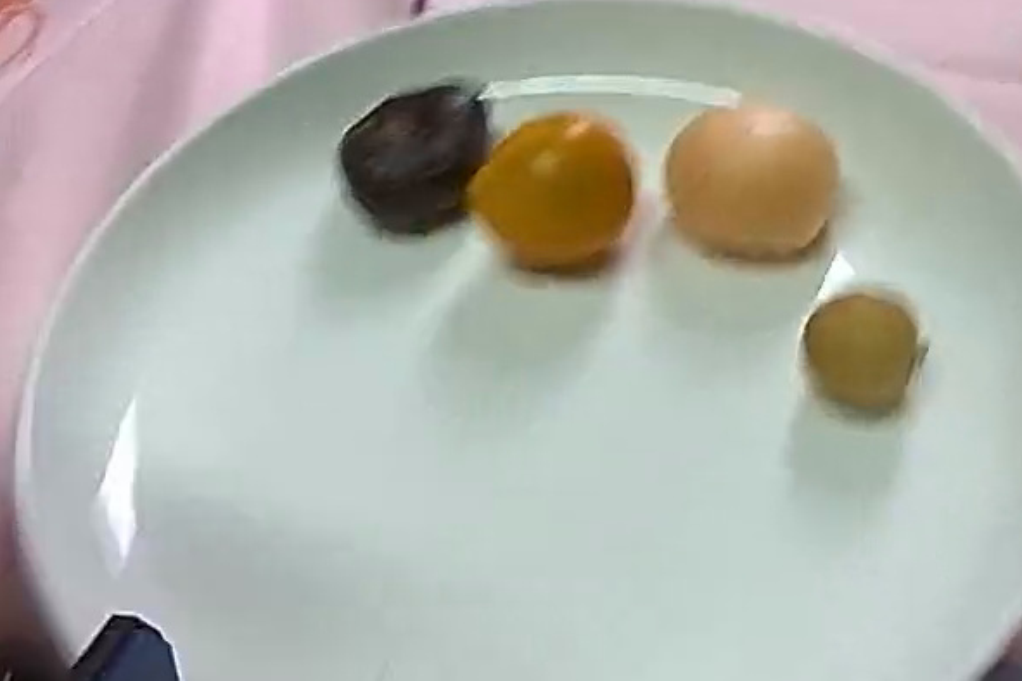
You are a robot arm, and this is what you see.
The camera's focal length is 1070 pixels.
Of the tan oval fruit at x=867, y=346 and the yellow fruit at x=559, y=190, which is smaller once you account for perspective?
the tan oval fruit
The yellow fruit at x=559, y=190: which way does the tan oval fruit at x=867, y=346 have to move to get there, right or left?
left
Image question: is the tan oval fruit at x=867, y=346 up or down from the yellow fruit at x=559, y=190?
down
